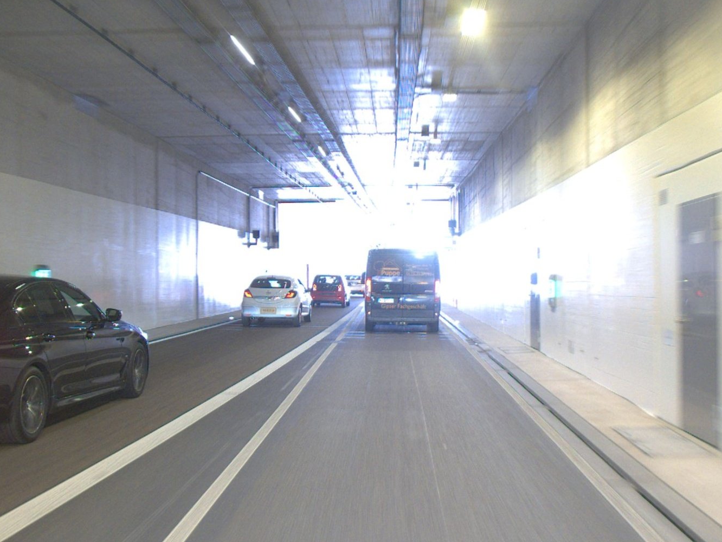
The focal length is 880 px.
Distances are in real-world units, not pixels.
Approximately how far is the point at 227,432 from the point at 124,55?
7.85 m

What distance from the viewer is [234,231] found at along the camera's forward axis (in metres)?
33.7

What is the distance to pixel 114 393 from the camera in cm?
997

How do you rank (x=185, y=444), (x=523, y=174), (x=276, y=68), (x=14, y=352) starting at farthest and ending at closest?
(x=523, y=174) > (x=276, y=68) > (x=185, y=444) > (x=14, y=352)

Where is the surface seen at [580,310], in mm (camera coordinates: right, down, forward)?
(3498, 596, 13823)

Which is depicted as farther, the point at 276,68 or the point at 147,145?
the point at 147,145

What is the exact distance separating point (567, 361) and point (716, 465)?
7845 mm

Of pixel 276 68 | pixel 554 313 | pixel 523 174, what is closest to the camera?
pixel 276 68

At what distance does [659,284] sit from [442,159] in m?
19.3

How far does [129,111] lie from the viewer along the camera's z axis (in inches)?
777

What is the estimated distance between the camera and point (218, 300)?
30.7 meters

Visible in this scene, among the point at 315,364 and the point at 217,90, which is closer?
the point at 315,364

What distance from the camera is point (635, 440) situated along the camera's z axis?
825 cm

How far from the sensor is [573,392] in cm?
1155

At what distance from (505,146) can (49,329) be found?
52.6 ft

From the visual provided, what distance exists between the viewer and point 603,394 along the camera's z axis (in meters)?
11.2

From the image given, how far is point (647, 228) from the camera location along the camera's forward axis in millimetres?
10027

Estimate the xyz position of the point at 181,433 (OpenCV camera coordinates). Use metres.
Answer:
(-1.80, 1.55, 8.81)

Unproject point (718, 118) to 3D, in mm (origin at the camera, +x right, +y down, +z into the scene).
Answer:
(3210, -1309, 7777)

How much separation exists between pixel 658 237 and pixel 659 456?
2.84 metres

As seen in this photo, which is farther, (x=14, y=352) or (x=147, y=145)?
(x=147, y=145)

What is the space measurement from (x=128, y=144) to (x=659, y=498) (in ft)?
57.4

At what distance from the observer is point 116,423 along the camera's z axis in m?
9.39
